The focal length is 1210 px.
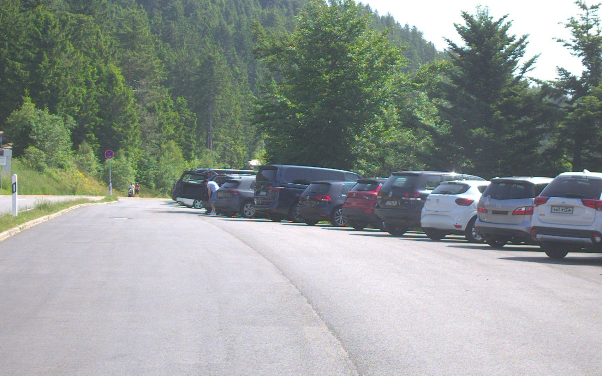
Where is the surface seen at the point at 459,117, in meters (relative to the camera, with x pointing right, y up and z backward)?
(5.46, 2.41, -41.79)

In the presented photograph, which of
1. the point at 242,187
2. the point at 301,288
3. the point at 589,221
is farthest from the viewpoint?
the point at 242,187

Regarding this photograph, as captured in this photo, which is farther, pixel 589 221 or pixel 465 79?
pixel 465 79

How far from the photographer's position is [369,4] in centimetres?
5030

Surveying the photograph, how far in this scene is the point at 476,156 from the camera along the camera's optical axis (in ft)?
148

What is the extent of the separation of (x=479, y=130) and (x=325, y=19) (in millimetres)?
8146

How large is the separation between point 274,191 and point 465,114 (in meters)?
7.96

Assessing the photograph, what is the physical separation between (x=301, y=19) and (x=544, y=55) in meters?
13.1

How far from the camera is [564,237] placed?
22142 millimetres

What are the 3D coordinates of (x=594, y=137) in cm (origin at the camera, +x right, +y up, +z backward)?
(999, 172, -4119)

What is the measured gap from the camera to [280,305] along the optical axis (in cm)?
1310

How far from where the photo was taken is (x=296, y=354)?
971 centimetres

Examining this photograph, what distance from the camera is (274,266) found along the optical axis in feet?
59.9

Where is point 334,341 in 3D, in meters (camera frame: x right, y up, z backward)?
(0.29, -1.32, -10.45)

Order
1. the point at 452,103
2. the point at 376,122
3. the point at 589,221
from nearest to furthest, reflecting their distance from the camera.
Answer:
1. the point at 589,221
2. the point at 452,103
3. the point at 376,122

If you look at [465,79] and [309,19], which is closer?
[465,79]

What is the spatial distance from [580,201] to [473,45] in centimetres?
2231

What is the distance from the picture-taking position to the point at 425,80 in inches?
1981

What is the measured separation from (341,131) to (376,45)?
377 centimetres

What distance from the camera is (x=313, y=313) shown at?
488 inches

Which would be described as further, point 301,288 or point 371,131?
point 371,131

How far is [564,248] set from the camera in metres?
23.1

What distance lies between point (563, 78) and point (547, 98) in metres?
2.03
